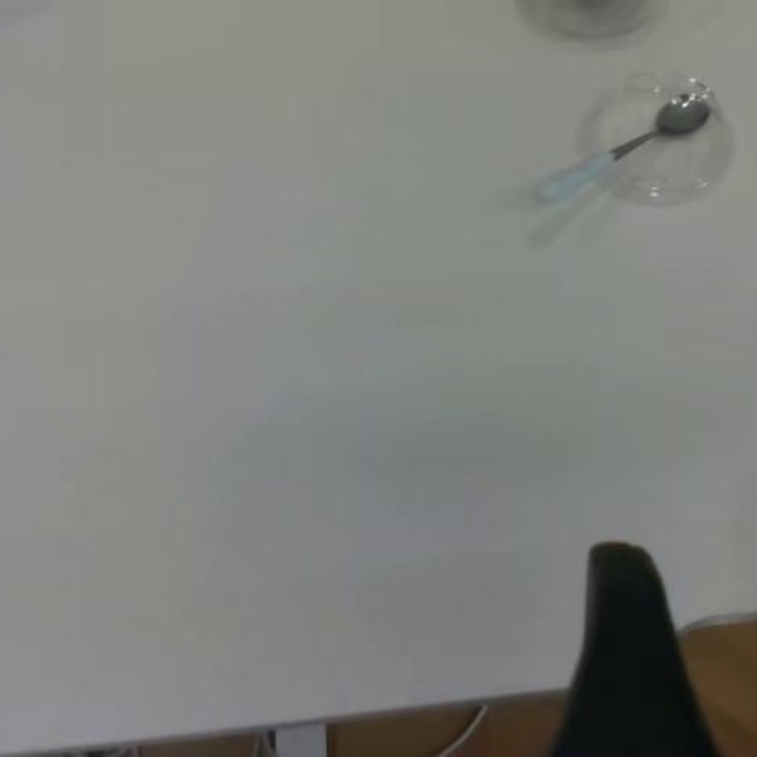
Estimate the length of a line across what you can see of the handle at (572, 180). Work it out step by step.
Real size ≈ 5.0 cm
Edges: (541, 197), (614, 159)
Size in pixels = sqrt((614 - 541)^2 + (197 - 159)^2) = 82 px
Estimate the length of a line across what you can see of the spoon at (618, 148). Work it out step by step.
Real size ≈ 11.9 cm
Edges: (538, 190), (707, 103)
Size in pixels = sqrt((707 - 538)^2 + (190 - 103)^2) = 190 px
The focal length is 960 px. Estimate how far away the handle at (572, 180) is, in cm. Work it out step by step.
Distance = focal length * real size / size in pixels = 960 * 5.0 / 82 = 58.5 cm
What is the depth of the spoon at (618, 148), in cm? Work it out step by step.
Distance = focal length * real size / size in pixels = 960 * 11.9 / 190 = 60.1 cm
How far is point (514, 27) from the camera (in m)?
0.621
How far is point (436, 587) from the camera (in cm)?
46.7
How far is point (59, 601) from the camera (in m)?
0.467
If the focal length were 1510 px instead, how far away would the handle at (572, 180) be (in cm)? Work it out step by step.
Distance = focal length * real size / size in pixels = 1510 * 5.0 / 82 = 92.1 cm
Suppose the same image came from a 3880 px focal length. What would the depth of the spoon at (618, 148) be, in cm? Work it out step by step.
Distance = focal length * real size / size in pixels = 3880 * 11.9 / 190 = 243.0 cm
